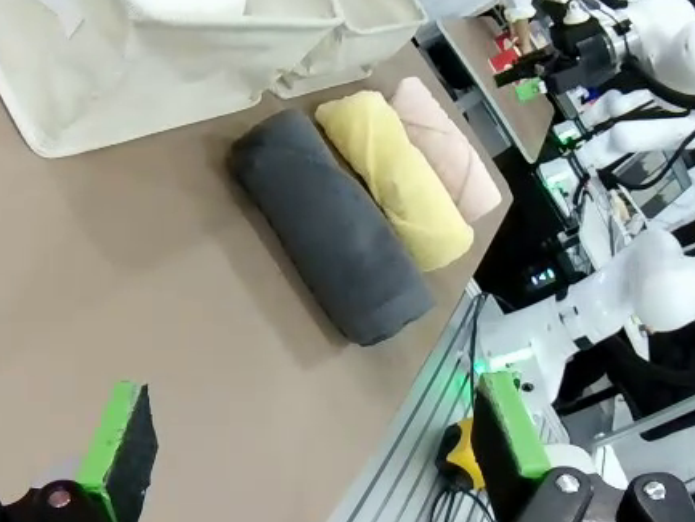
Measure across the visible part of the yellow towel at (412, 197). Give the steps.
True size ≈ 21.8 cm
Edge pixels: (342, 98), (456, 259)
Size in pixels = √((456 − 342)² + (259 − 98)²) = 197 px
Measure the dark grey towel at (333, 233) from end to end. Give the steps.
True size ≈ 20.5 cm
Edge pixels: (260, 123), (398, 331)
Size in pixels = √((398 − 260)² + (331 − 123)²) = 250 px
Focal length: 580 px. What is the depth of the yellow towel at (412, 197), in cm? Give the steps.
Depth = focal length × true size / size in pixels = 580 × 21.8 / 197 = 64.2 cm
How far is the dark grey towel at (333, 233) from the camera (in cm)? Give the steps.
Depth = focal length × true size / size in pixels = 580 × 20.5 / 250 = 47.6 cm
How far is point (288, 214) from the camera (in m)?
0.472
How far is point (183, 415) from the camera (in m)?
0.357
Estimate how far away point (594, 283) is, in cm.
90.1
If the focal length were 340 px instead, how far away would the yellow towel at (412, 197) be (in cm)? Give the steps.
Depth = focal length × true size / size in pixels = 340 × 21.8 / 197 = 37.6 cm
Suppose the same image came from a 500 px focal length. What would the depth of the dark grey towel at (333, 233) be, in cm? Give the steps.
Depth = focal length × true size / size in pixels = 500 × 20.5 / 250 = 41.0 cm
